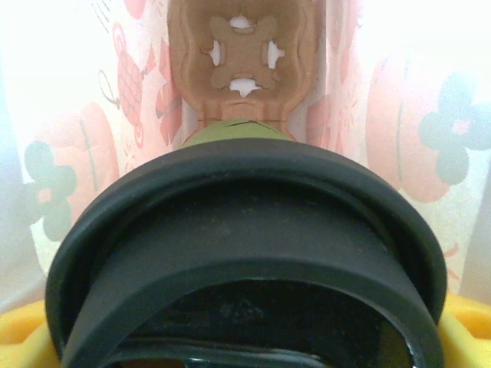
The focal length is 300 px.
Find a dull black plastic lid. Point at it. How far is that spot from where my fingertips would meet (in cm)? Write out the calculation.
Where the fingertips would meet: pixel (246, 298), depth ≈ 9.3 cm
Dull black plastic lid: pixel (245, 222), depth ≈ 5.0 cm
Forward = object depth − fingertip depth = 5.0 − 9.3 = -4.3 cm
Right of the fingertips ≈ -0.1 cm
Down from the fingertips ≈ -2.9 cm
Straight-line distance = √(forward² + right² + down²) = √((-4.3)² + (-0.1)² + (-2.9)²) = 5.2 cm
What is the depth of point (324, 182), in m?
0.06
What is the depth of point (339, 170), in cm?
5.5
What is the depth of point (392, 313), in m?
0.05
